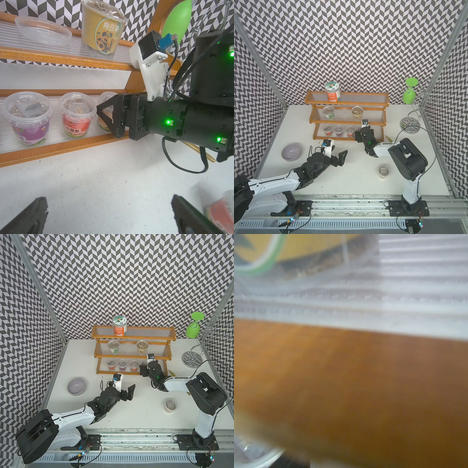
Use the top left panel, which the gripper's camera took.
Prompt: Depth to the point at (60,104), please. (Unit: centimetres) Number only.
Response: 22.4

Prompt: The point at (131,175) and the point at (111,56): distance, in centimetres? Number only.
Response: 22.2

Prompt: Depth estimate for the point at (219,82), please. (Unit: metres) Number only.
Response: 0.148

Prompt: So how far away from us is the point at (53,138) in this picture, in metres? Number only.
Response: 0.252

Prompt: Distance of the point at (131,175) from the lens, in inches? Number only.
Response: 10.6

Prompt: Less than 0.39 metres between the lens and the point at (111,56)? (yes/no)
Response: yes

